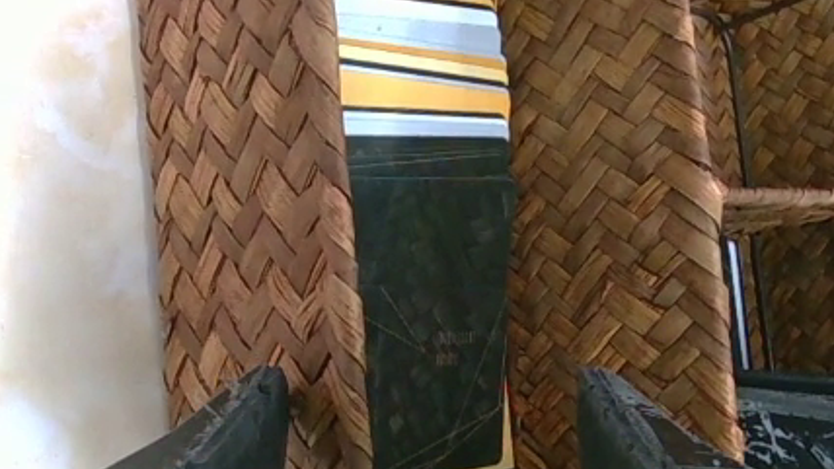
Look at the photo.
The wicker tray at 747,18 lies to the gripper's right.
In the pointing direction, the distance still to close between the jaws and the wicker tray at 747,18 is 22.3 centimeters.
